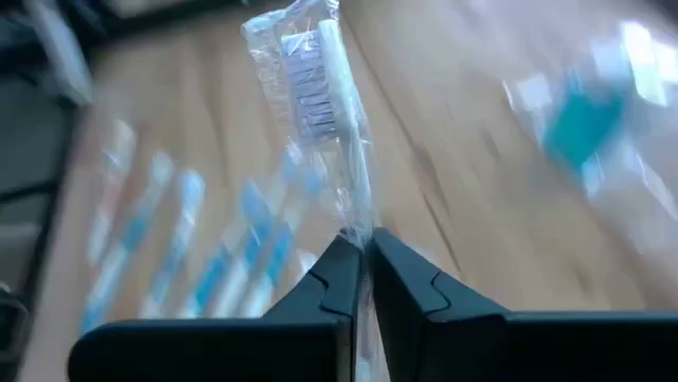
[INFO] the plastic-wrapped toothbrush near (x=322, y=106) camera range: 10.3 cm
[INFO] range to the spot at (x=439, y=327): 5.2 cm
[INFO] measured depth of the spot at (x=483, y=287): 26.7 cm
[INFO] farther of the spot at (x=382, y=210) and the spot at (x=246, y=143): the spot at (x=246, y=143)
